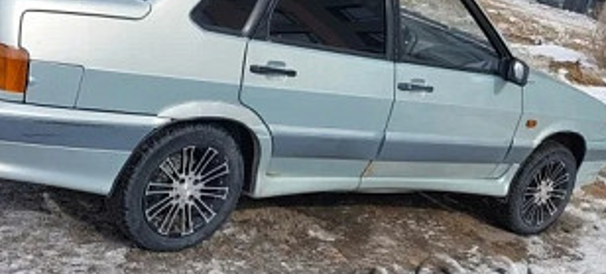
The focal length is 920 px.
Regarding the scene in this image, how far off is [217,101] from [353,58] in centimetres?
82

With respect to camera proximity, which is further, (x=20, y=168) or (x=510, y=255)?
(x=510, y=255)

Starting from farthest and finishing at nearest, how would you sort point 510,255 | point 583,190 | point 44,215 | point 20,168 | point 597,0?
1. point 597,0
2. point 583,190
3. point 510,255
4. point 44,215
5. point 20,168

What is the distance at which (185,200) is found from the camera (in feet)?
14.0

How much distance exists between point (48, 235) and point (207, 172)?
79 centimetres

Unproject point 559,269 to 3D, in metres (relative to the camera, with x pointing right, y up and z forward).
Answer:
(1.53, -0.79, 5.54)

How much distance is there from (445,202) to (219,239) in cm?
203

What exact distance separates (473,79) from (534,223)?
1279mm

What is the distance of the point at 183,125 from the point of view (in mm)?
4137

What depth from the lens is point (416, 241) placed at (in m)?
5.39

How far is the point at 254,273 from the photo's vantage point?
4450 mm

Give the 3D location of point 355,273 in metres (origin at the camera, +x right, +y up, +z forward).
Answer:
(0.27, -0.70, 4.75)

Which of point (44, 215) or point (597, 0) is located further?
point (597, 0)

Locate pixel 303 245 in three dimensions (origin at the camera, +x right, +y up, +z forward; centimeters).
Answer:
(0, -58, 492)

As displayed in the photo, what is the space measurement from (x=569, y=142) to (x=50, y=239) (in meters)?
3.42

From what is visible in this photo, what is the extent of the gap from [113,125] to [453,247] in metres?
2.40

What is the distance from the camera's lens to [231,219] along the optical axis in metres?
4.97

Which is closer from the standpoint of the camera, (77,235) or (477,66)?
(77,235)

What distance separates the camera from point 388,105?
4.76 m

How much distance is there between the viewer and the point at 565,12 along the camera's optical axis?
74.3ft

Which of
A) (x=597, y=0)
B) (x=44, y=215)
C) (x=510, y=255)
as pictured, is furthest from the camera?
(x=597, y=0)

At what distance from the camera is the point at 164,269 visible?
4.22m

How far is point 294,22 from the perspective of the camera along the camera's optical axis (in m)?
4.36
